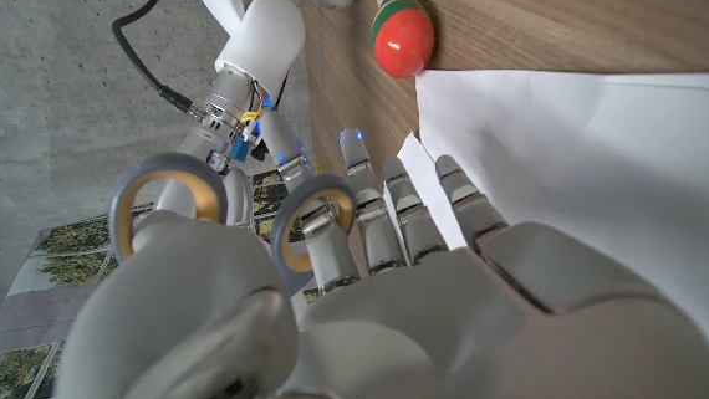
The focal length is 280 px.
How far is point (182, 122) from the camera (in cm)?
86.6
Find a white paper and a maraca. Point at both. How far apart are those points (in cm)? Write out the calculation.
White paper: at (602, 155), depth ≈ 14.4 cm
Maraca: at (401, 37), depth ≈ 23.2 cm
Gap in the image plane ≈ 13.6 cm
Depth gap = 23.2 − 14.4 = 8.8 cm
Total distance = √(gap in the image plane² + depth gap²) = √(13.6² + 8.8²) = 16.2 cm
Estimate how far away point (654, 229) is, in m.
0.129
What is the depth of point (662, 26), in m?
0.118
